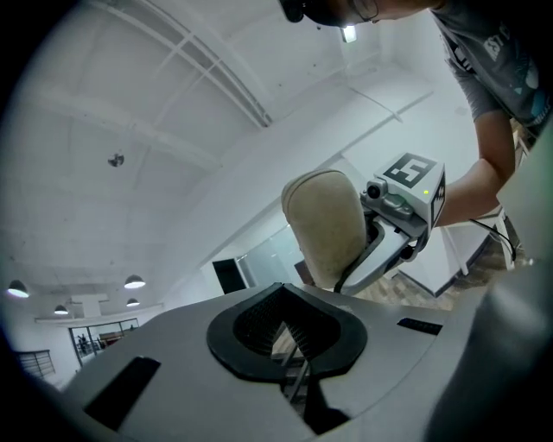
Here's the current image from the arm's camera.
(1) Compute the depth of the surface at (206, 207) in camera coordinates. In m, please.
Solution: 2.616 m
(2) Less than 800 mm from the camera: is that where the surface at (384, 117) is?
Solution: no
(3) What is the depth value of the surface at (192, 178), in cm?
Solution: 247.4 cm
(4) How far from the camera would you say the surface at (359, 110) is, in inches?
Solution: 64.8 in
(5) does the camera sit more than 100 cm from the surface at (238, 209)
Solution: yes
